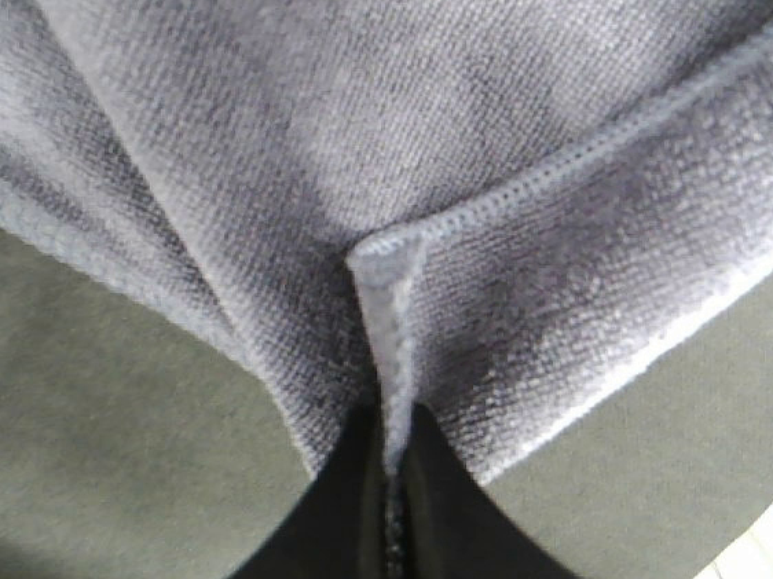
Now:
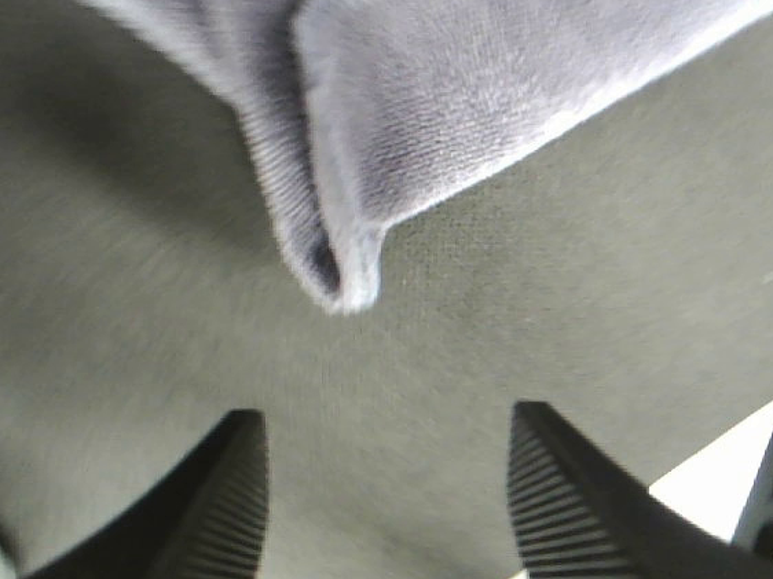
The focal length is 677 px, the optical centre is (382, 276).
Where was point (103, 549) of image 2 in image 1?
on the gripper
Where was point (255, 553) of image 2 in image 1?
on the gripper
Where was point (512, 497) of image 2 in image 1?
on the gripper
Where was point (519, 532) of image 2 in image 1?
on the gripper
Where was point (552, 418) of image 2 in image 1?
on the gripper
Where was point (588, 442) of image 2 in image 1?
on the gripper
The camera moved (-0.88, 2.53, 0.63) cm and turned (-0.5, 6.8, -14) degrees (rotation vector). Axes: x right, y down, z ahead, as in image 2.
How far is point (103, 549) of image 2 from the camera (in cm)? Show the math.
Same point in image 1: it moves with the camera, so can't triangulate
Depth by eye ≈ 7.5 cm
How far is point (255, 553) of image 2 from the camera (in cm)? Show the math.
Same point in image 1: it moves with the camera, so can't triangulate
Depth by eye ≈ 11.1 cm
